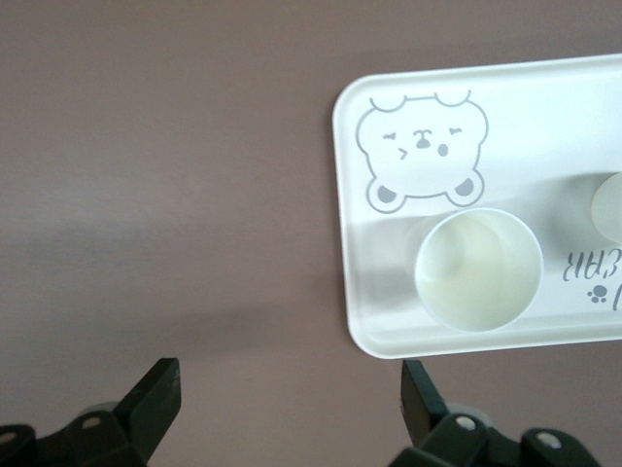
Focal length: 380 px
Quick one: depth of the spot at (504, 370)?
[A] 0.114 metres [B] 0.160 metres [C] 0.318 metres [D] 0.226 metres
[C] 0.318 metres
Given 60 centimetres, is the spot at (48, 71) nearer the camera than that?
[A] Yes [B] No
[A] Yes
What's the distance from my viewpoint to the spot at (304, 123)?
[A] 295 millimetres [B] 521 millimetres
[A] 295 millimetres
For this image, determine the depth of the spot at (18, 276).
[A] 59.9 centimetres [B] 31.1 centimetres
[B] 31.1 centimetres
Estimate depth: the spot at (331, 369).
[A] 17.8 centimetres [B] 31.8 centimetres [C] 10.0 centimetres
[B] 31.8 centimetres
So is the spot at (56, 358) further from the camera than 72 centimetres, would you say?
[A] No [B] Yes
[A] No
